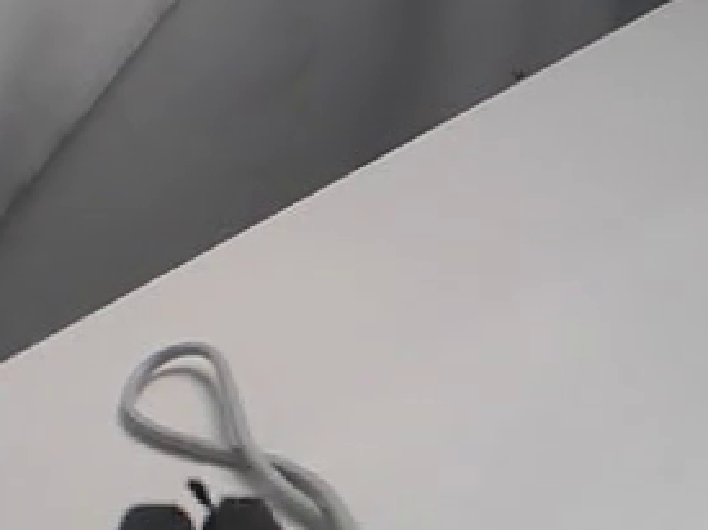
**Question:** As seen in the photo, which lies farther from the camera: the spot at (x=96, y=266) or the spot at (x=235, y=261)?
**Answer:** the spot at (x=96, y=266)

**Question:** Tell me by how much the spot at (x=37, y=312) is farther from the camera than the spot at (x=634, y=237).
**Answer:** 413 mm

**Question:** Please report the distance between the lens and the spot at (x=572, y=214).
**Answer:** 653 mm

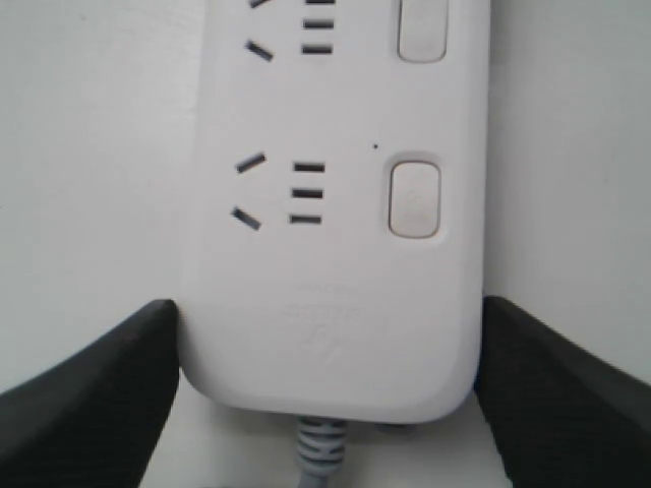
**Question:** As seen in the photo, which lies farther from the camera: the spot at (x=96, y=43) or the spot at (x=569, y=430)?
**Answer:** the spot at (x=96, y=43)

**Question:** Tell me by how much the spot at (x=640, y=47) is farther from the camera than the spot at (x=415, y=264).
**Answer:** 30 mm

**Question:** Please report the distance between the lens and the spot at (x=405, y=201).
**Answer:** 113 mm

